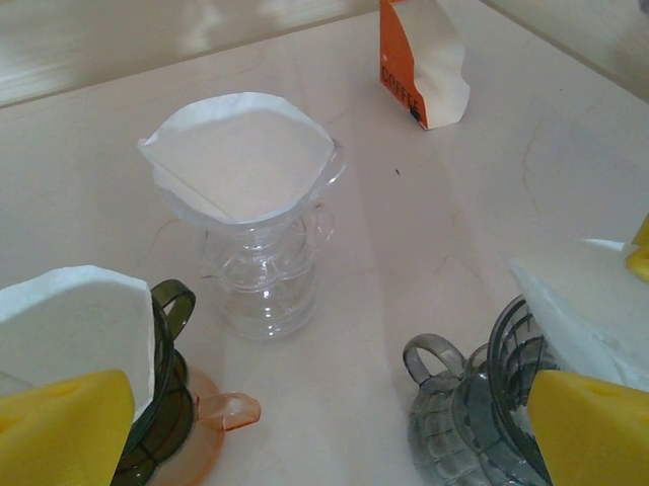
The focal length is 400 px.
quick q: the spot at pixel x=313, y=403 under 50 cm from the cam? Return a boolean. true
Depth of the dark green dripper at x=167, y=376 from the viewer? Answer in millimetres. 174 mm
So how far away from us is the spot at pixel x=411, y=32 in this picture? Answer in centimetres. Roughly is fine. 47 cm
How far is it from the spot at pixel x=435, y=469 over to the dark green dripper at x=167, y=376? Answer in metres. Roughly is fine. 0.20 m
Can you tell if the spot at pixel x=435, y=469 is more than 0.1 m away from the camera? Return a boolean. true
